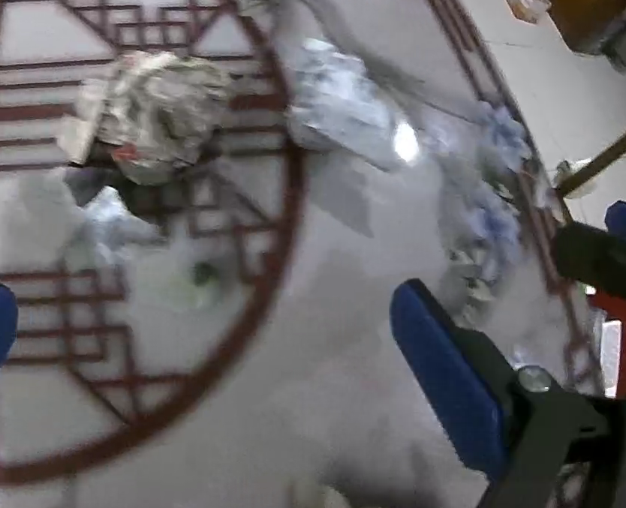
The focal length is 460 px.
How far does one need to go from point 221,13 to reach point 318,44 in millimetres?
99

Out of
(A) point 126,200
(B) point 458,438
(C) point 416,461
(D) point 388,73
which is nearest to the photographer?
(B) point 458,438

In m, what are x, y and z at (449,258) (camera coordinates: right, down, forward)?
(0.094, 0.006, 0.308)

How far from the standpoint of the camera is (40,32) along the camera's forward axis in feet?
0.79

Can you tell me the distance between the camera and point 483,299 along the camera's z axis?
0.31 m

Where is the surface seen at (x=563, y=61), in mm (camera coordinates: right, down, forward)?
(1285, -828, 1896)

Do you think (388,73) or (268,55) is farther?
(388,73)

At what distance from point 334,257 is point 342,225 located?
0.072 ft

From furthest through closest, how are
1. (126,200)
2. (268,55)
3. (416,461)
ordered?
(268,55), (416,461), (126,200)

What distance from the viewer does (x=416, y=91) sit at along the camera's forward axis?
13.56 inches

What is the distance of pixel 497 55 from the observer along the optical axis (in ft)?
5.48

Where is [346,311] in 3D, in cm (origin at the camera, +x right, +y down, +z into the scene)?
(2.0, 3.3, 27.0)

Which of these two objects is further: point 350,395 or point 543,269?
point 543,269

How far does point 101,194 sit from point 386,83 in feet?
0.74

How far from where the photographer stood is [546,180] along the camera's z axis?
0.37 m

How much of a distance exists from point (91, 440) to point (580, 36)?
8.332ft

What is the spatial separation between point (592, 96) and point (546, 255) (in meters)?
2.10

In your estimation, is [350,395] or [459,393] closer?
[459,393]

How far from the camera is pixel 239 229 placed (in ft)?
0.85

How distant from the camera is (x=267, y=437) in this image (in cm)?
23.4

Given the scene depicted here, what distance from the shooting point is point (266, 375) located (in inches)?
9.54

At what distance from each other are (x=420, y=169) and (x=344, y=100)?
0.10 metres

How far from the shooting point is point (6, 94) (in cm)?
22.3
